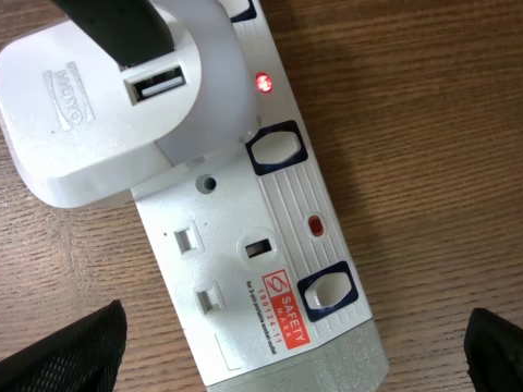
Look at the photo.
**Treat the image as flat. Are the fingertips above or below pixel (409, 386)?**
above

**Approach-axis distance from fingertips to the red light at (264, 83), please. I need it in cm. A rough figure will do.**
about 5 cm

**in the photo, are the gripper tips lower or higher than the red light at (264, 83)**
lower

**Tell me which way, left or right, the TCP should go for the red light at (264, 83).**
left

